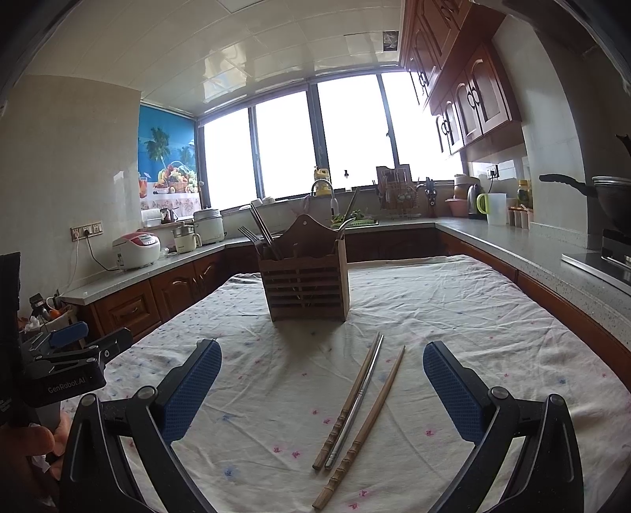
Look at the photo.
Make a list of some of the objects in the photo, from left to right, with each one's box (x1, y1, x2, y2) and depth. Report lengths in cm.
1. white rice cooker: [112, 232, 161, 270], 111.7 cm
2. white rice cooker: [194, 208, 225, 245], 191.1 cm
3. wooden utensil holder: [259, 238, 349, 322], 42.2 cm
4. wooden chopstick: [312, 332, 381, 471], 16.0 cm
5. yellow bottle: [314, 168, 331, 196], 196.7 cm
6. metal chopstick: [324, 335, 384, 470], 18.7 cm
7. pink bowl: [446, 198, 469, 217], 150.5 cm
8. electric kettle: [467, 184, 485, 218], 125.2 cm
9. wall power socket: [486, 165, 499, 179], 132.3 cm

